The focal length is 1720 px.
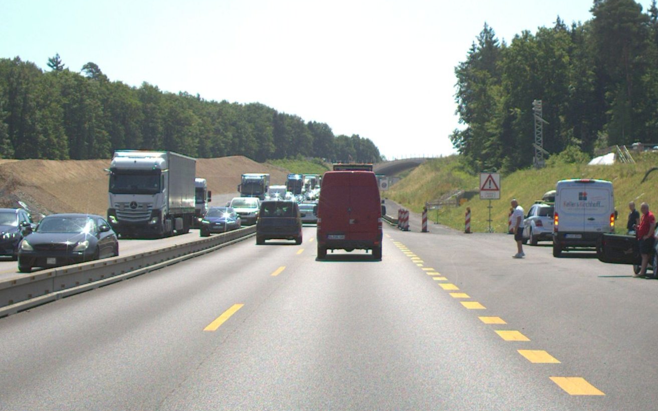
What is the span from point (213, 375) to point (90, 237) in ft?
85.1

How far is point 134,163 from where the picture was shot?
78506 mm

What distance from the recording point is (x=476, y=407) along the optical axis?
1344 centimetres

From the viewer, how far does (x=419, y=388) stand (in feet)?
48.5

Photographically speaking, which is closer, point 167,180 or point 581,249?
point 581,249

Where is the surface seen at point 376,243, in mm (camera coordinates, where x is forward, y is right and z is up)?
(50036, 1386, -1087)

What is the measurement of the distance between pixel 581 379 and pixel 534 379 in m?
0.43

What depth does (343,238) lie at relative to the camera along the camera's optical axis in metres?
50.0

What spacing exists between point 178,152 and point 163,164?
177 centimetres

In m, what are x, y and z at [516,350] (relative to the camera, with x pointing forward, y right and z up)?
(18.69, 2.05, -1.57)

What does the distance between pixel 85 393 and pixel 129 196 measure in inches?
2535

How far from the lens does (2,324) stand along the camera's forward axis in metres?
22.3

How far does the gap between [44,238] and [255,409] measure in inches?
1128

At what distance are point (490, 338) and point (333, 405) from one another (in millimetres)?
7234

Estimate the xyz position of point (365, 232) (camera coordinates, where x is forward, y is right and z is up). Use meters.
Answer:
(50.08, 1.06, -0.79)

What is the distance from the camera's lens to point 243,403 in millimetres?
13486

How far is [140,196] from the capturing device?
7822cm

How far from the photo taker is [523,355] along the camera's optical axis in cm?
1821

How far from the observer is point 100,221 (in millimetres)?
40909
